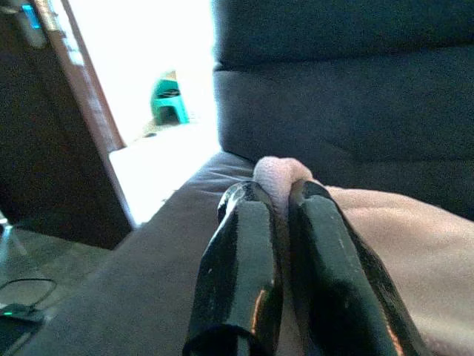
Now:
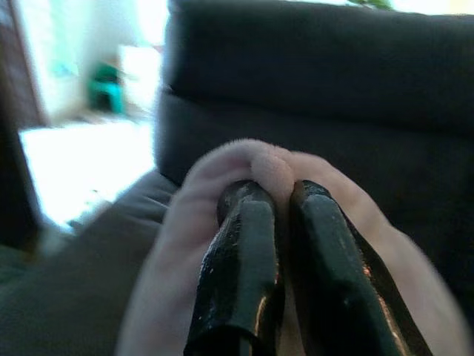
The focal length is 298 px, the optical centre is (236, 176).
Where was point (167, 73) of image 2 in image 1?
[216, 49]
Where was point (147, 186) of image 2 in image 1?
[213, 164]
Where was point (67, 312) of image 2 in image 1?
[153, 270]
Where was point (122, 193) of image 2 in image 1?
[193, 174]
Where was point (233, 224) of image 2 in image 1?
on the gripper
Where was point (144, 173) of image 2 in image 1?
[212, 155]
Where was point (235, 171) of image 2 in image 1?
moved
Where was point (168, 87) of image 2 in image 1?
[218, 64]
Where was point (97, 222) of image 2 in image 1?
[172, 199]
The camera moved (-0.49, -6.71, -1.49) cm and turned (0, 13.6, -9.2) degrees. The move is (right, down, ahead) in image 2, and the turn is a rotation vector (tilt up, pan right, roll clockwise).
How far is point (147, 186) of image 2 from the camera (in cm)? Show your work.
Same point in image 1: (213, 164)
Lens distortion: small
With the camera's turn undone = (213, 164) rotated by (0, -13.6, 9.2) degrees = (142, 154)
Disparity in y = 154 − 186 = -32 px
Pixels from centre = 154 − 176 = -22 px
Depth = (focal length × move down − pixels from centre × move ahead) ÷ disparity = (298 × (-6.71) − (-22) × (-1.49)) ÷ (-32) = (-1999.58 − 32.78) ÷ (-32) = -2032.36 ÷ (-32) = 63.5 cm
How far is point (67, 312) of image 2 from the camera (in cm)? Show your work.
Same point in image 1: (153, 270)
Lens distortion: small
With the camera's turn undone = (153, 270) rotated by (0, -13.6, 9.2) degrees = (54, 258)
Disparity in y = 258 − 312 = -54 px
Pixels from centre = 258 − 176 = 82 px
Depth = (focal length × move down − pixels from centre × move ahead) ÷ disparity = (298 × (-6.71) − 82 × (-1.49)) ÷ (-54) = (-1999.58 − (-122.18)) ÷ (-54) = -1877.4 ÷ (-54) = 34.8 cm
